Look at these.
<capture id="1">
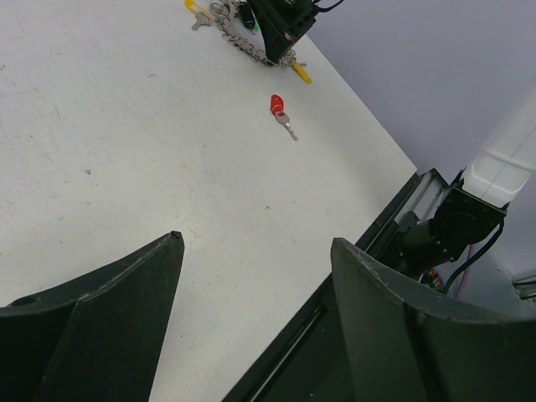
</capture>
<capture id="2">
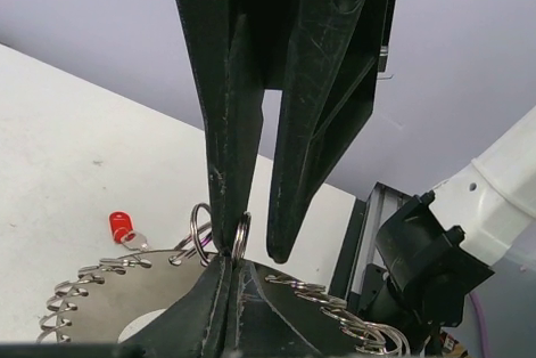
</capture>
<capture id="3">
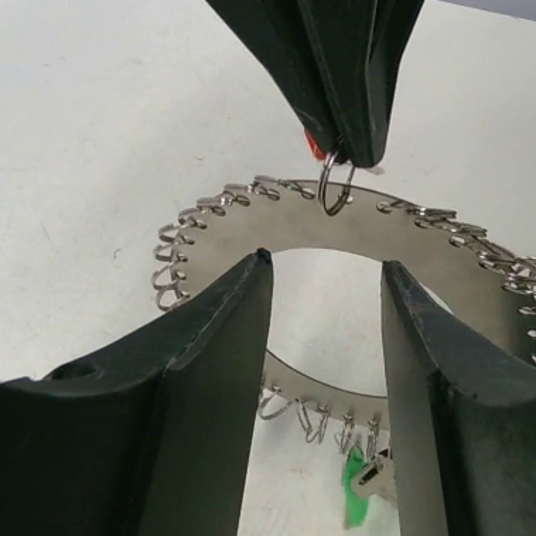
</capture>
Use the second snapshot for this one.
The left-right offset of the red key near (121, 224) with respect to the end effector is 5.3 inches left.
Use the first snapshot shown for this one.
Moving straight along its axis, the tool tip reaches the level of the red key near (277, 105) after 13.8 inches.
